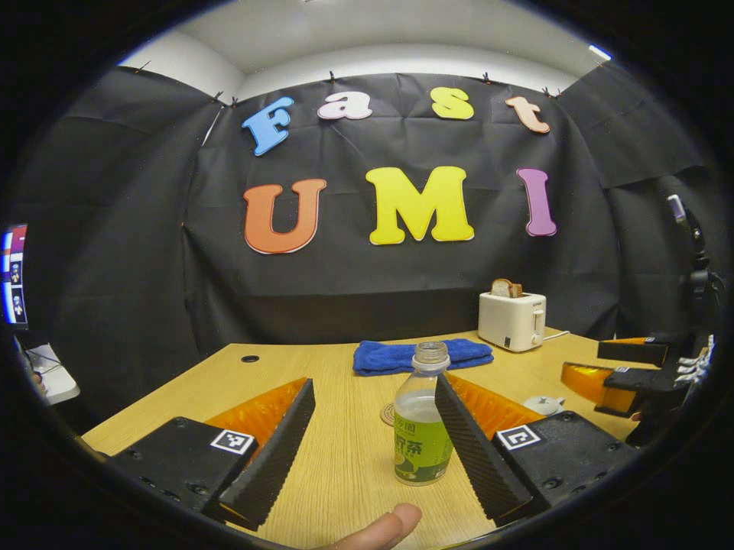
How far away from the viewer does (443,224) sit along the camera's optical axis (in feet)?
2.308

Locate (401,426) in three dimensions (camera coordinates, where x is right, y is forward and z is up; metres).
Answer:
(0.028, 0.169, -0.146)

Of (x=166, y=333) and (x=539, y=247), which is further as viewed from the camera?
(x=539, y=247)

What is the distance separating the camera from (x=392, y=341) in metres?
0.698

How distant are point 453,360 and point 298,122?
1.008 metres

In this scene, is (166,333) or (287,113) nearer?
(166,333)

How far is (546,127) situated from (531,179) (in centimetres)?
41.2

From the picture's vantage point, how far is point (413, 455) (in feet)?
0.529

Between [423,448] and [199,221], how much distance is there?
3.124 feet

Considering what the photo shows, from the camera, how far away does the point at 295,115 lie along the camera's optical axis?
73.3 centimetres

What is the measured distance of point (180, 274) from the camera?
2.153 feet

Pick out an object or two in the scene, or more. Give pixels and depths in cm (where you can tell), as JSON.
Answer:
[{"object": "teapot", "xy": [544, 405], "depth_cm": 24.4}, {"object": "wooden table", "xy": [341, 458], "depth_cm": 22.0}, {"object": "clear water bottle", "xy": [420, 435]}, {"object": "lit monitor", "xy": [14, 275]}, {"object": "round coaster", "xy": [387, 415], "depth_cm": 32.1}]

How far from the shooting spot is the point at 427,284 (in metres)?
0.696

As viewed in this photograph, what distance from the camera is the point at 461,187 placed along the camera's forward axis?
0.709 metres

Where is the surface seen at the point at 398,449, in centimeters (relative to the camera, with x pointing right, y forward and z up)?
(2.9, 17.3, -18.7)

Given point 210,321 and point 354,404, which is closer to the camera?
point 354,404

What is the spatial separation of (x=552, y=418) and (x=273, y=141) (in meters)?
1.016

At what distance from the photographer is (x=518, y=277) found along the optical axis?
2.268 ft
